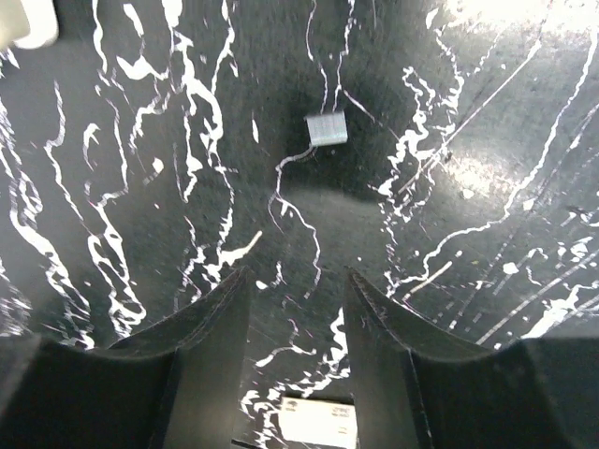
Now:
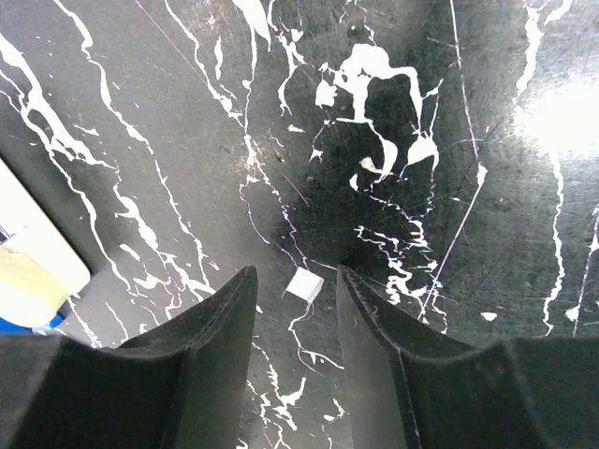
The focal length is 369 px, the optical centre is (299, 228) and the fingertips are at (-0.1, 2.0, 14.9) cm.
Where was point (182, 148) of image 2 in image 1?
out of view
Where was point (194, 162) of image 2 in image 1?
out of view
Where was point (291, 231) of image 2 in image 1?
[342, 51]
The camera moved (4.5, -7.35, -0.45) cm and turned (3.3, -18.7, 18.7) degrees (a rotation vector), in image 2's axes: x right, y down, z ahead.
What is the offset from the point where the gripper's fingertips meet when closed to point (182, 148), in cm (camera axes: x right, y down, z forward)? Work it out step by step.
Match in image 1: out of view, so can't triangulate
Depth ≈ 13.9 cm
Right of the camera = (x - centre x) · depth / focal length = (182 - 299) · 13.9 / 369 = -4.4 cm
Down from the camera = (y - centre y) · depth / focal length = (148 - 228) · 13.9 / 369 = -3.0 cm
Offset = (right, down, depth) - fingertips = (-4.4, -3.0, 13.9) - (-0.1, 2.0, 14.9) = (-4.3, -5.0, -1.0) cm
Between the fingers? no
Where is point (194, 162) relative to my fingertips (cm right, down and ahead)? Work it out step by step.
Match in image 1: out of view, so can't triangulate
Depth ≈ 14.1 cm
Right of the camera = (x - centre x) · depth / focal length = (194 - 299) · 14.1 / 369 = -4.0 cm
Down from the camera = (y - centre y) · depth / focal length = (162 - 228) · 14.1 / 369 = -2.5 cm
Offset = (right, down, depth) - fingertips = (-4.0, -2.5, 14.1) - (-0.1, 2.0, 14.9) = (-3.9, -4.5, -0.8) cm
Between the fingers? no
